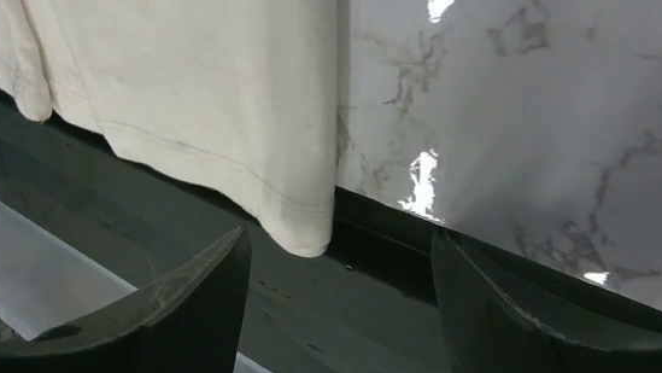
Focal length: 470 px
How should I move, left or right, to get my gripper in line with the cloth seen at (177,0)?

left

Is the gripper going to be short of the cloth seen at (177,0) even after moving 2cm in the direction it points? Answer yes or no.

yes

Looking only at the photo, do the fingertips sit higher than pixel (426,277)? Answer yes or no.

yes

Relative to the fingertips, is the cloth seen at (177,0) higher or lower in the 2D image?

higher

